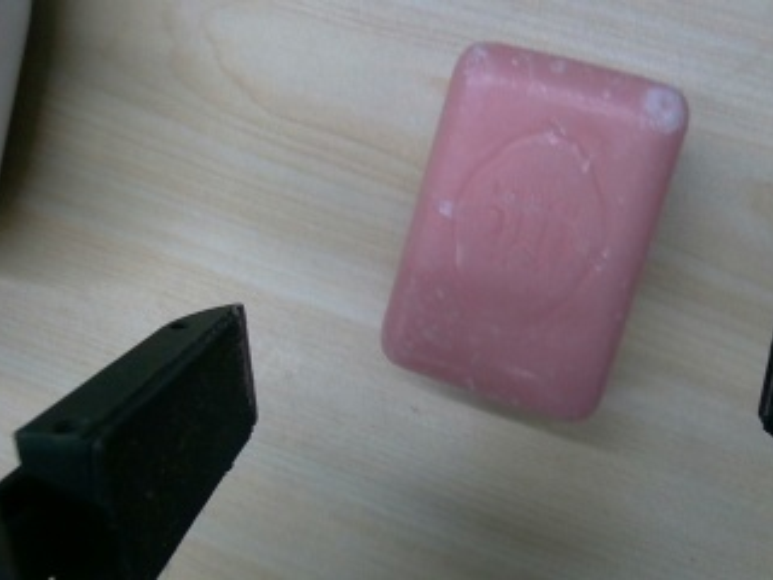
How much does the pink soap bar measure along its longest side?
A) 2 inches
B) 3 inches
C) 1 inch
B

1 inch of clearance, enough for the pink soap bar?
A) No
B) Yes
A

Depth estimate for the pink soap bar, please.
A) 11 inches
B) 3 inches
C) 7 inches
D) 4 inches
D

